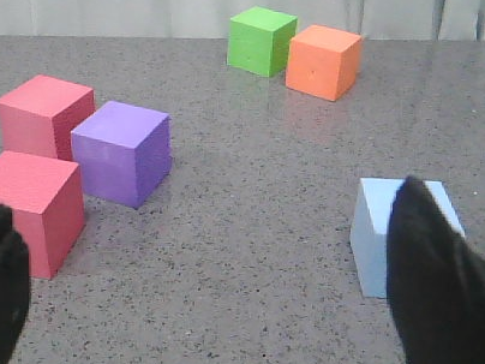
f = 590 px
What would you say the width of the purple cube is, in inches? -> 3.7 inches.
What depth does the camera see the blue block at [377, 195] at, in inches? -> 16.3 inches.
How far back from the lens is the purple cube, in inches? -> 18.0 inches.
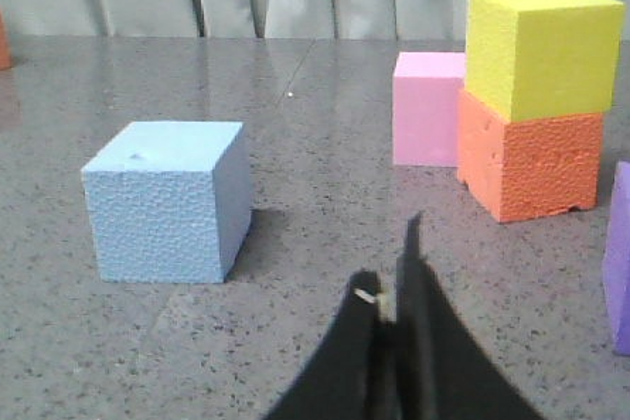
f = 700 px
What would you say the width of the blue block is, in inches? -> 3.3 inches.
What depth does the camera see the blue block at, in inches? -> 12.5 inches.
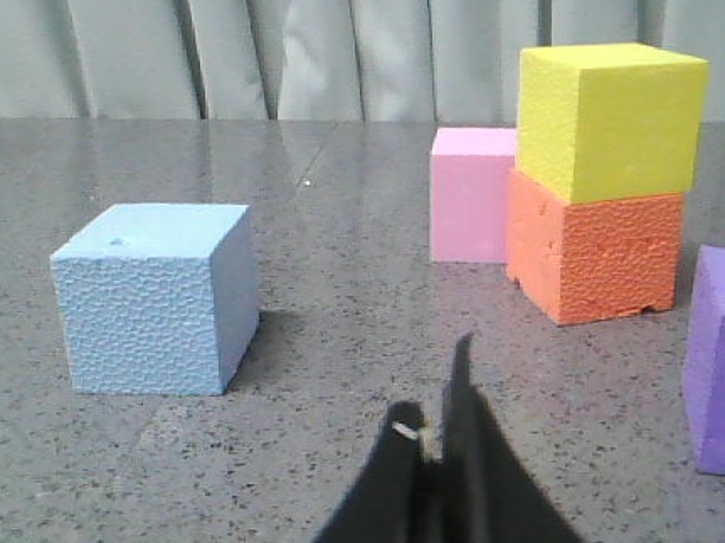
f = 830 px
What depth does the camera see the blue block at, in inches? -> 12.3 inches.
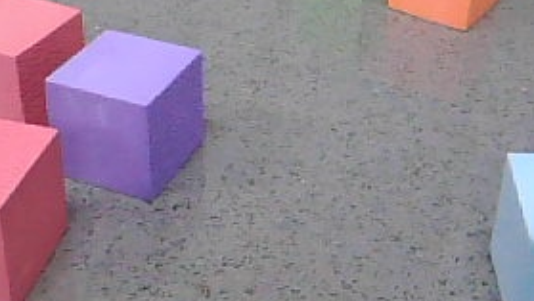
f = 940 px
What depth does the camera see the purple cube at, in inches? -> 18.0 inches.
